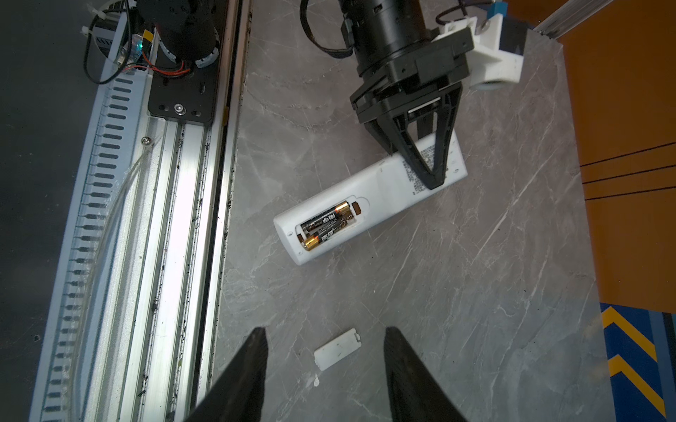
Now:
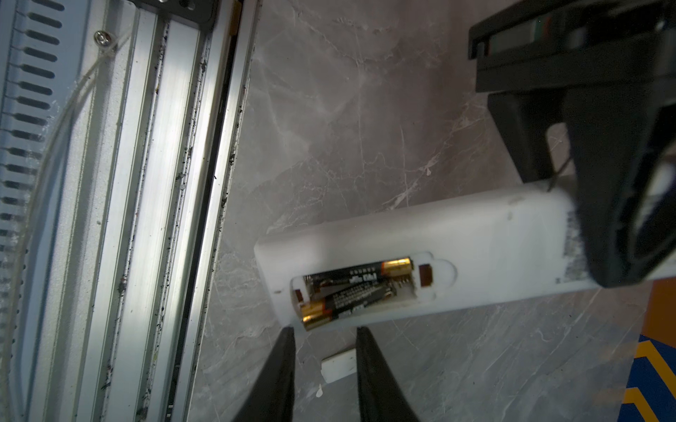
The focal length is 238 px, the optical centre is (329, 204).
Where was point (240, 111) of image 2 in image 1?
[232, 171]
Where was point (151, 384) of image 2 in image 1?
[177, 388]
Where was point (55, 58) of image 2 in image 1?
[117, 156]
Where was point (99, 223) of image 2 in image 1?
[141, 257]
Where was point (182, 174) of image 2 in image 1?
[195, 218]
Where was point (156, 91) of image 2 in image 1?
[177, 166]
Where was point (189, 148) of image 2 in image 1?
[200, 199]
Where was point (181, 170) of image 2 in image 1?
[195, 215]
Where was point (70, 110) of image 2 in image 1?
[125, 185]
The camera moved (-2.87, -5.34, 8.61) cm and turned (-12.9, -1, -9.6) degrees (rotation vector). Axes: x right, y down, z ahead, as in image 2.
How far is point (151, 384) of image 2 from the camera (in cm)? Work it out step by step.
In image 1: (177, 388)
Lens distortion: small, but non-square pixels can throw off triangulation
Depth by eye ≈ 20.7 cm
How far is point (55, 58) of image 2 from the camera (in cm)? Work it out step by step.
In image 1: (117, 156)
Lens distortion: small, but non-square pixels can throw off triangulation
Depth by eye ≈ 16.6 cm
